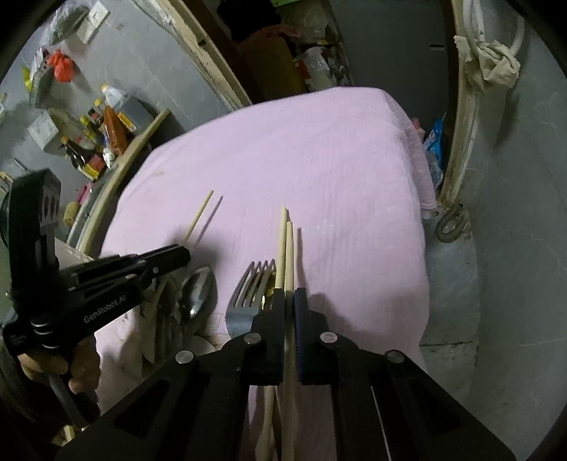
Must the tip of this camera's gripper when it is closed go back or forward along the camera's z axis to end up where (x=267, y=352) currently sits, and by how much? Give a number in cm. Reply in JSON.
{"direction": "back", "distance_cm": 5.4}

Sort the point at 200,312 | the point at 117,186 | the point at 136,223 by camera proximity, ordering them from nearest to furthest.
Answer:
1. the point at 200,312
2. the point at 136,223
3. the point at 117,186

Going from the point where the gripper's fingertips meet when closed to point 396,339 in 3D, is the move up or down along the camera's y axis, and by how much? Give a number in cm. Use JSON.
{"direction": "down", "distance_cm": 2.2}

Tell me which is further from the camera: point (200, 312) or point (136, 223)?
point (136, 223)

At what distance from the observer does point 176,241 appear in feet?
0.685

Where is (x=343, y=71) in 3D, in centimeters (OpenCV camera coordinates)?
(39.6, -112.5, 110.6)

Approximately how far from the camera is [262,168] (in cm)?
20.5

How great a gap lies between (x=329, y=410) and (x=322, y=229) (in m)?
0.122

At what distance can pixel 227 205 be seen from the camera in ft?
0.660

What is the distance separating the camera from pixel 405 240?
0.421 feet

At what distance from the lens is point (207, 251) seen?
187 mm

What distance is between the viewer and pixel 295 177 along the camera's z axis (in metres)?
0.185

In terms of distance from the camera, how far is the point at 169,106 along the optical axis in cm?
56.4

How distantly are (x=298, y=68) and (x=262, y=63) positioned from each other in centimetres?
23.8

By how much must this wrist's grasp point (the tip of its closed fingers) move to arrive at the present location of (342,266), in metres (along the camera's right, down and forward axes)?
(0.036, -0.019, 0.008)

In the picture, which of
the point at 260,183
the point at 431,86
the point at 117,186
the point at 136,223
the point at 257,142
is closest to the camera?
the point at 260,183

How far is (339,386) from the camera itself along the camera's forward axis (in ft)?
0.177

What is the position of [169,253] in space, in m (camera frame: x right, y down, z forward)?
(-0.095, 0.012, 0.161)

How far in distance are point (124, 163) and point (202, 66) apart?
361 mm

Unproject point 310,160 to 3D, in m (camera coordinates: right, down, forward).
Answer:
(0.023, -0.071, 0.188)

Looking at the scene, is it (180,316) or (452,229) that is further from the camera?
(452,229)

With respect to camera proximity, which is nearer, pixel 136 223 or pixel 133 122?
pixel 136 223

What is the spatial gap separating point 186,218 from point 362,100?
0.241 m

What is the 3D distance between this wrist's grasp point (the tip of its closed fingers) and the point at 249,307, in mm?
25

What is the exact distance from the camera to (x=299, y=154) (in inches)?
7.68

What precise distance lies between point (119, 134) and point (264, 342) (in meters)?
0.822

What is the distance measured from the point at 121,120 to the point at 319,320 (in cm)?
83.3
